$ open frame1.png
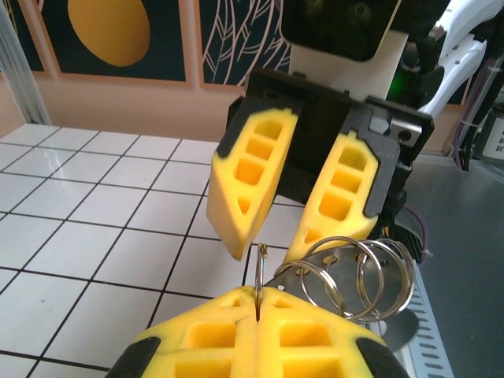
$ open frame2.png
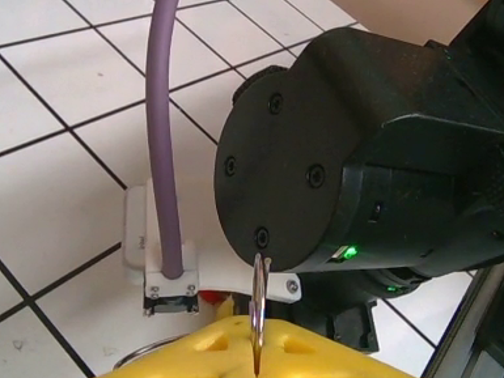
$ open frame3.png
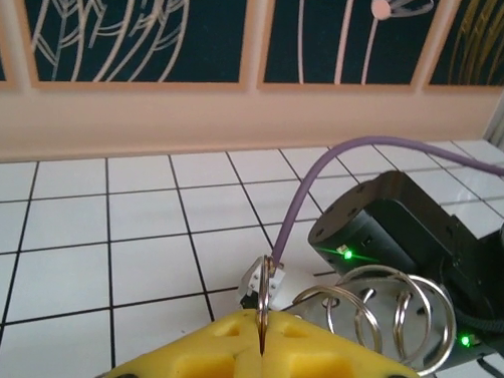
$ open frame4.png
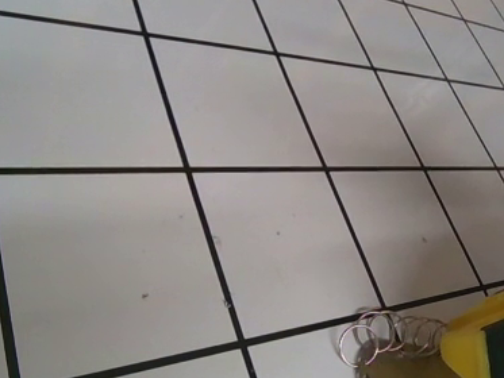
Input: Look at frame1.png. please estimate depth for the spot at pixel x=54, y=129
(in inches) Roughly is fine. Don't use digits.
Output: Twenty-nine inches
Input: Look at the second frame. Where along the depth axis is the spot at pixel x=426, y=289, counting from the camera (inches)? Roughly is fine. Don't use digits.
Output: Seventeen inches
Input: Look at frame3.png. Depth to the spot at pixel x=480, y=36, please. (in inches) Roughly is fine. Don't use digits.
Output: Thirty inches
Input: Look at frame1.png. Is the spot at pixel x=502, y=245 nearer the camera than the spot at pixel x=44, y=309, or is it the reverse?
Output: The spot at pixel x=44, y=309
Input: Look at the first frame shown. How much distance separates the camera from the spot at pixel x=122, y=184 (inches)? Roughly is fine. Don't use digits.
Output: Twenty-three inches
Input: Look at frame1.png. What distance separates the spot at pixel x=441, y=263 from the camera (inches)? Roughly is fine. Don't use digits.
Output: Eighteen inches
